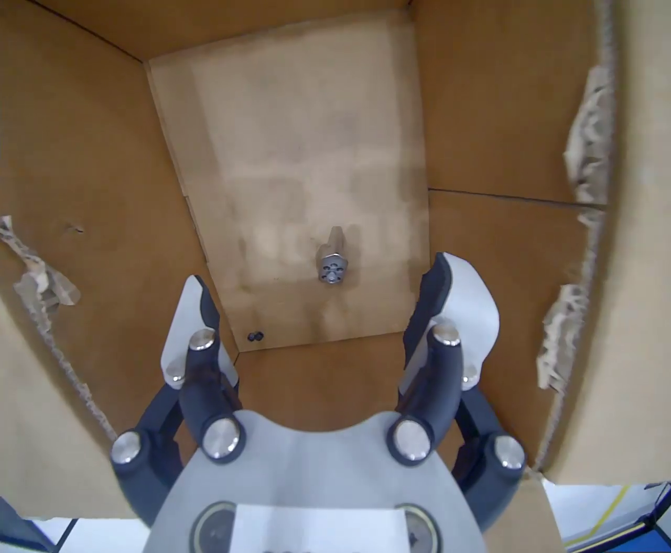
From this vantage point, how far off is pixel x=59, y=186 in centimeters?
11.7 centimeters
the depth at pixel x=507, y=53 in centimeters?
10.2 centimeters
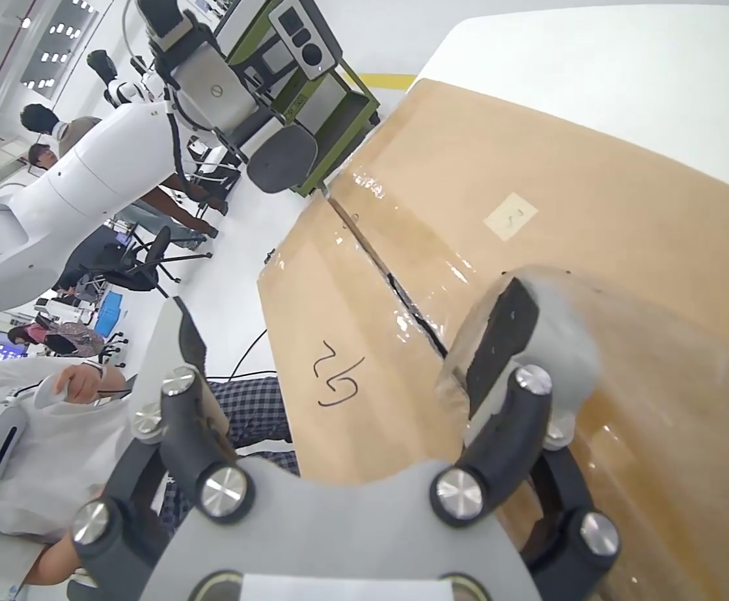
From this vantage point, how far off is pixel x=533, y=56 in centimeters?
36.8 centimeters
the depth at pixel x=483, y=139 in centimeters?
17.3 centimeters
